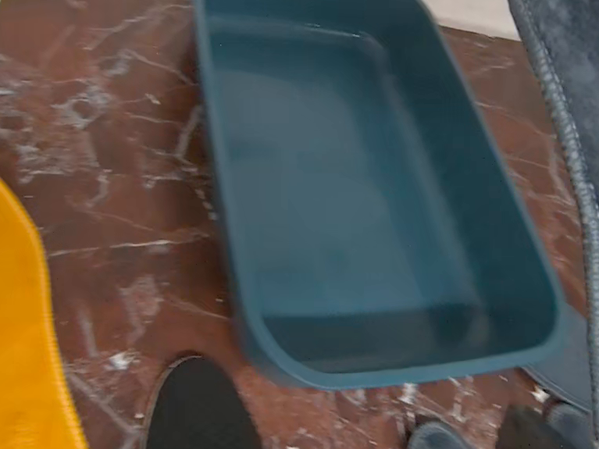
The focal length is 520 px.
Camera distance of pixel (194,429)? Answer: 13.2 inches
distance pixel (361,220) and pixel (194,429) Answer: 8.1 inches
Checking: how far is pixel (402,276) from pixel (323,418)? Answer: 5.0 inches
For pixel (361,220) and pixel (323,418), which is farther from the camera? Answer: pixel (361,220)
What's the range from the camera to pixel (297,426)? Answer: 14.6 inches
what is distance between pixel (297,426) and pixel (446,414) Answer: 4.7 inches
